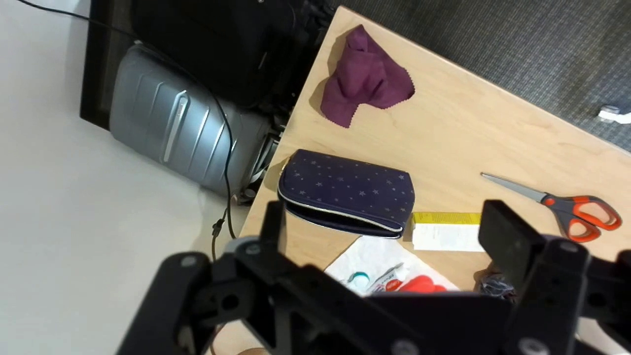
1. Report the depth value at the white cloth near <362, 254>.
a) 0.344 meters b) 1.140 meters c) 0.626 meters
c)
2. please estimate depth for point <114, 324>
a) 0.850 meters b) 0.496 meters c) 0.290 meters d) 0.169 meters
a)
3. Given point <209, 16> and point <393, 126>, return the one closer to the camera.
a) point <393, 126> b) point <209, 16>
a)
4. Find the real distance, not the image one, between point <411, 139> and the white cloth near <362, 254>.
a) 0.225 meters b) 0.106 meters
a)
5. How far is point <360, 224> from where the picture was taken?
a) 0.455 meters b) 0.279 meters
a)
